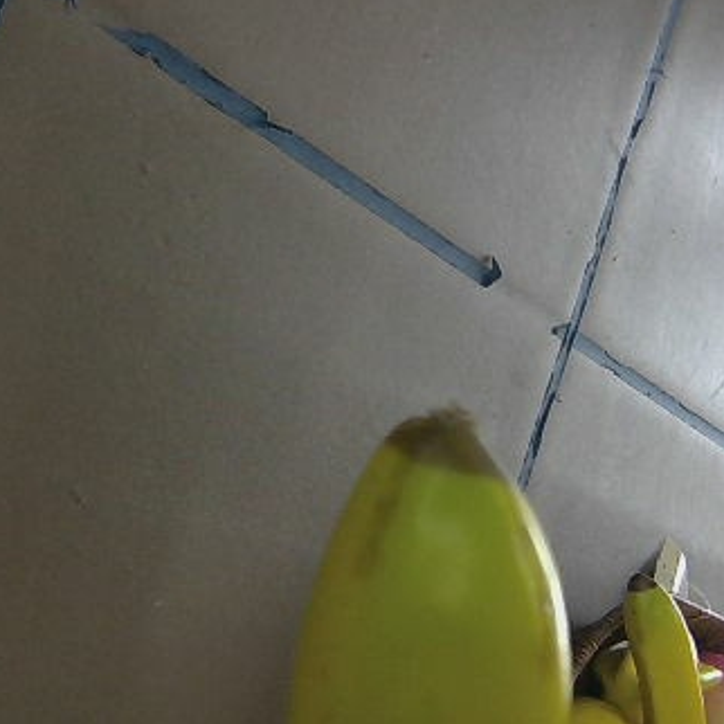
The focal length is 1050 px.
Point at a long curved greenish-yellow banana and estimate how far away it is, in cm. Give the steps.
Pixel: (664, 650)
Endpoints: (644, 702), (700, 694)
Size in pixels = √((700 − 644)² + (702 − 694)²) = 57 px
True size ≈ 3.1 cm
Distance = focal length × true size / size in pixels = 1050 × 3.1 / 57 = 57.1 cm
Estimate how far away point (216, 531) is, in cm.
44.2
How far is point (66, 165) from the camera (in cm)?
37.1
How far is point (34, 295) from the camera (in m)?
0.368
